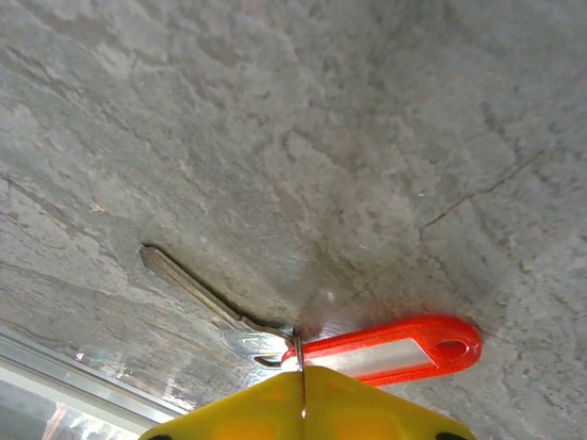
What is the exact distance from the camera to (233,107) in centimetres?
6.0

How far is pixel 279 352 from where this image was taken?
0.358ft

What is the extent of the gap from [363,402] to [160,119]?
0.059 metres

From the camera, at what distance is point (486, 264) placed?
0.231 feet

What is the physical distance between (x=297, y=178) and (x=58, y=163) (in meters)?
0.046

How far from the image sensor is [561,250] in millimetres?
64

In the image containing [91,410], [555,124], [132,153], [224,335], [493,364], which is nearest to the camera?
[555,124]

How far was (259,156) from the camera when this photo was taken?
0.065 m

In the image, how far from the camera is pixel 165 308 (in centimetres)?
11.0

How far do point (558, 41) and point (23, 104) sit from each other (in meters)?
0.077

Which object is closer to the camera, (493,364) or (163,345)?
(493,364)

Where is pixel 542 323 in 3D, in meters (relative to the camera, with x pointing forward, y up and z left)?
(0.078, -0.020, -0.048)

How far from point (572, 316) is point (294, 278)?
0.174 feet

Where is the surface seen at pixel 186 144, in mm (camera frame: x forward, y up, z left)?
(67, 12, 17)

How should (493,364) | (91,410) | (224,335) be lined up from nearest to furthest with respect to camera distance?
(493,364), (224,335), (91,410)

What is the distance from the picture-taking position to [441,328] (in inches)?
3.29

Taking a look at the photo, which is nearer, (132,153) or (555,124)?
(555,124)

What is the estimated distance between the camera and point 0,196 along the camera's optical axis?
90 mm

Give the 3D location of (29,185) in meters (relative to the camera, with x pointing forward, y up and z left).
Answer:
(0.085, 0.007, 0.054)

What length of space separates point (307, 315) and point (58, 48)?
0.070 meters

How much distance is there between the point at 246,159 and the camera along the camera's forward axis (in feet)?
0.218

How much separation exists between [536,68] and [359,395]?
0.059m

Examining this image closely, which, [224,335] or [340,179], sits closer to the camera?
[340,179]
